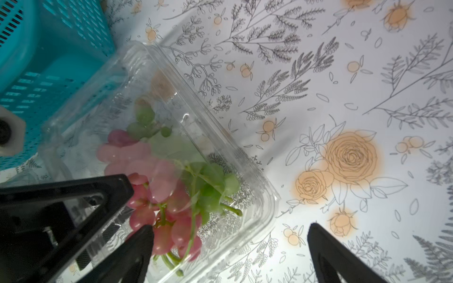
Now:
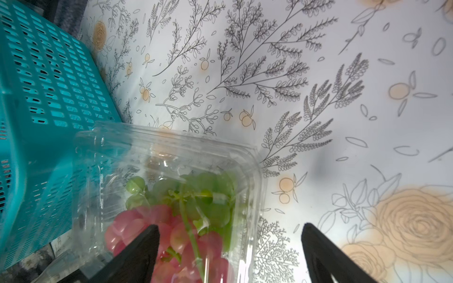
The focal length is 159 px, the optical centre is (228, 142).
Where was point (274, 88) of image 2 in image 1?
[272, 50]
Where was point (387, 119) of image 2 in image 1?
[343, 84]
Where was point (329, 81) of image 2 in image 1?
[312, 52]
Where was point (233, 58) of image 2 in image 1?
[244, 20]
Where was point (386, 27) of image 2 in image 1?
[352, 23]
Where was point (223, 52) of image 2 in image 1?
[236, 14]
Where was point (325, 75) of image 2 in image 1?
[310, 47]
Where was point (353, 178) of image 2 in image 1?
[316, 123]
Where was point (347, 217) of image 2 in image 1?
[308, 151]
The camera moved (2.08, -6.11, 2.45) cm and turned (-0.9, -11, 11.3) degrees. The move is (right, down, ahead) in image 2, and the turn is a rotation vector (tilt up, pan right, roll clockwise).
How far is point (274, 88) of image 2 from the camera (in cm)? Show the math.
Match in image 1: (272, 50)
Lens distortion: small, but non-square pixels can throw off triangulation
Depth ~ 12.9 cm
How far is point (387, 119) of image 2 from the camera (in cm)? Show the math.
Match in image 1: (343, 84)
Lens distortion: small
Without the rotation = (343, 84) rotated by (0.9, 11, -11.3) degrees = (381, 42)
Disparity in y = 42 - 119 = -77 px
Pixels from centre = 42 - 142 = -100 px
Depth = (focal length * move down - pixels from centre * move ahead) / disparity = (159 * (-6.11) - (-100) * 2.45) / (-77) = (-971.49 - (-245)) / (-77) = -726.49 / (-77) = 9.4 cm
